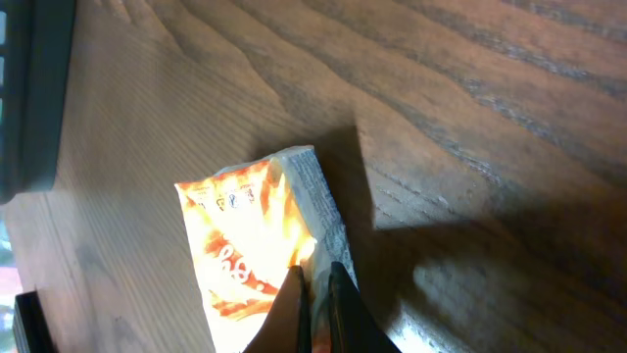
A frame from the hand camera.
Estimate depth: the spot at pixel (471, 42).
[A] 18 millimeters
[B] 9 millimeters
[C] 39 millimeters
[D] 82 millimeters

[D] 82 millimeters

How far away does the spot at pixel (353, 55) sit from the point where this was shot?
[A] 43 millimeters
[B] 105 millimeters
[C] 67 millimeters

[B] 105 millimeters

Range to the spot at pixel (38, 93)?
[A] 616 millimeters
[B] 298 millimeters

[B] 298 millimeters

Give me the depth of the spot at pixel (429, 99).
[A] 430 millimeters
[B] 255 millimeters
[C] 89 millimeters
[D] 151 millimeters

[C] 89 millimeters

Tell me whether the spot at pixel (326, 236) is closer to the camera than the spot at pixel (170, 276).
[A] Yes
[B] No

[A] Yes

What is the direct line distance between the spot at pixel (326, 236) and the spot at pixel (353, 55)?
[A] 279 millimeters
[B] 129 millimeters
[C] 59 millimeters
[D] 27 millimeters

[C] 59 millimeters

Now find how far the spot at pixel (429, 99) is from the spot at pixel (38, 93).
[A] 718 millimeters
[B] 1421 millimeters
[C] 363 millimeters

[C] 363 millimeters

